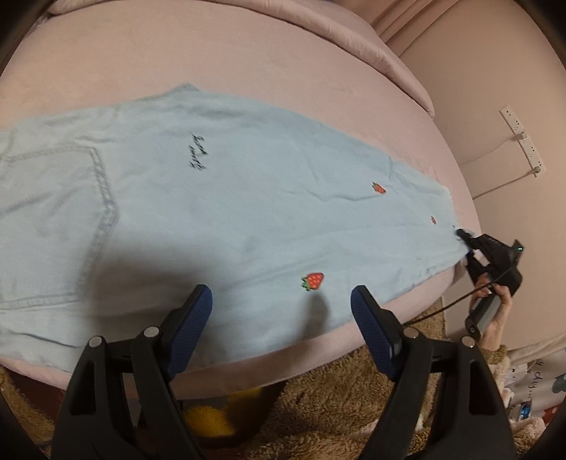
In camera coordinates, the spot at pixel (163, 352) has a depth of 63 millimetres.
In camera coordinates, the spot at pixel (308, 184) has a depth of 190 millimetres.
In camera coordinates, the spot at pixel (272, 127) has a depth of 194 millimetres.
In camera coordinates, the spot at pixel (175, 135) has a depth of 145 millimetres.
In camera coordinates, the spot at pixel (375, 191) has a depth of 239 millimetres.
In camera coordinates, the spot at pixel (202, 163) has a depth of 149 millimetres.
